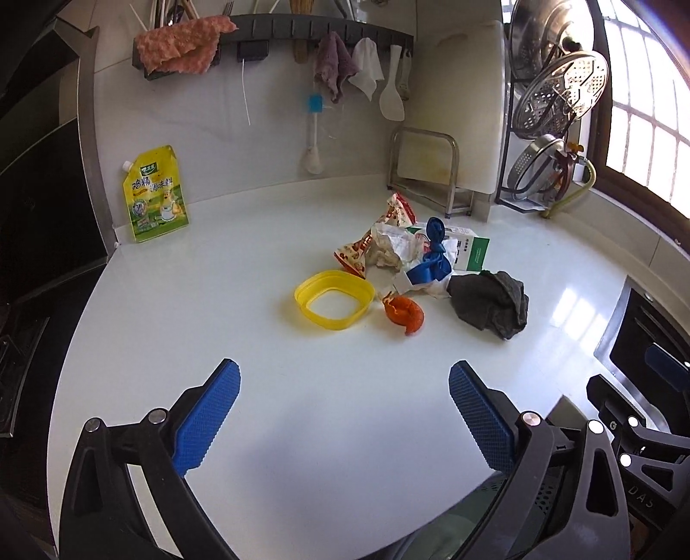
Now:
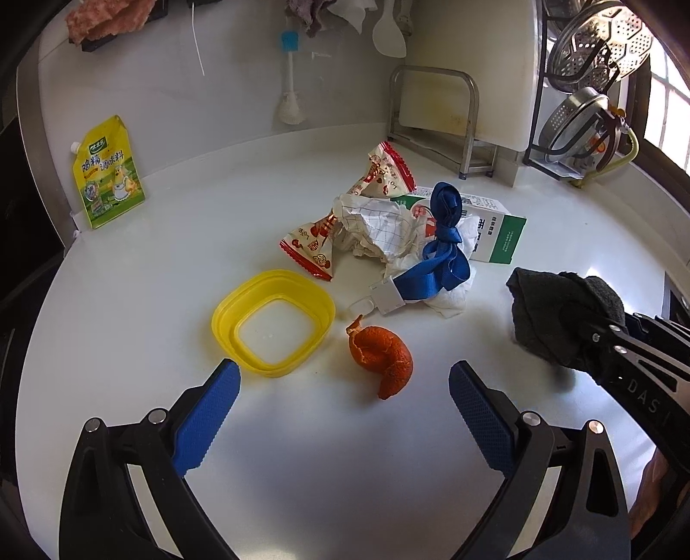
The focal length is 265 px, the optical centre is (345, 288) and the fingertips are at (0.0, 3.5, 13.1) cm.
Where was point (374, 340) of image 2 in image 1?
[400, 302]
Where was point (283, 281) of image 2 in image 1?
[335, 278]
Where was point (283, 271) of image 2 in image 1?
[336, 271]
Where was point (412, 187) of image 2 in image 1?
[414, 221]
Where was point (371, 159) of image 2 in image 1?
[389, 203]
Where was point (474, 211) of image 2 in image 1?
[454, 236]
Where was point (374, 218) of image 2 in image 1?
[395, 238]
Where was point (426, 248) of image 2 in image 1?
[424, 256]
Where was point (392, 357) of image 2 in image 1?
[412, 310]
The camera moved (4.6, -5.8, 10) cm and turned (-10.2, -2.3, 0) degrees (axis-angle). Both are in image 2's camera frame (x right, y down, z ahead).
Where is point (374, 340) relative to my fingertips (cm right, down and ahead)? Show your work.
In image 1: (400, 302)
Lens distortion: small
Corrected for the turn = (400, 302) rotated by (10.2, 2.3, 0) degrees = (412, 255)
Disparity in y = 255 − 340 = -85 px
Pixels from centre = 255 − 288 = -33 px
Depth = (focal length × move down − pixels from centre × move ahead) / disparity = (265 × (-5.8) − (-33) × 10) / (-85) = (-1537 − (-330)) / (-85) = -1207 / (-85) = 14.2 cm
Right of the camera = (x − centre x) × depth / focal length = (374 − 345) × 14.2 / 265 = 1.6 cm
Down from the camera = (y − centre y) × depth / focal length = (340 − 288) × 14.2 / 265 = 2.8 cm
Offset = (right, down, depth) − fingertips = (1.6, 2.8, 14.2) − (0.0, 3.5, 13.1) = (1.6, -0.7, 1.1) cm
Would closing now pinch that exact spot? maybe
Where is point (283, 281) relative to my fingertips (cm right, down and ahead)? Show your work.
In image 1: (335, 278)
Lens distortion: small
Corrected for the turn = (335, 278) rotated by (10.2, 2.3, 0) degrees = (346, 230)
Disparity in x = 346 − 283 = 63 px
Pixels from centre = 346 − 345 = 1 px
Depth = (focal length × move right − pixels from centre × move ahead) / disparity = (265 × 4.6 − 1 × 10) / 63 = (1219 − 10) / 63 = 1209 / 63 = 19.2 cm
Right of the camera = (x − centre x) × depth / focal length = (283 − 345) × 19.2 / 265 = -4.5 cm
Down from the camera = (y − centre y) × depth / focal length = (281 − 288) × 19.2 / 265 = -0.5 cm
Offset = (right, down, depth) − fingertips = (-4.5, -0.5, 19.2) − (0.0, 3.5, 13.1) = (-4.5, -4.0, 6.1) cm
Would closing now pinch that exact spot? no
